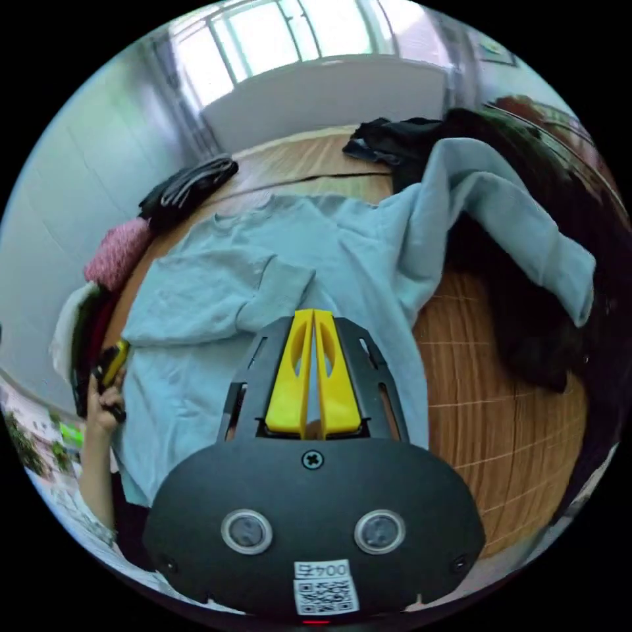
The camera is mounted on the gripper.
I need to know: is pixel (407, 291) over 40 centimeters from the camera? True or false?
false
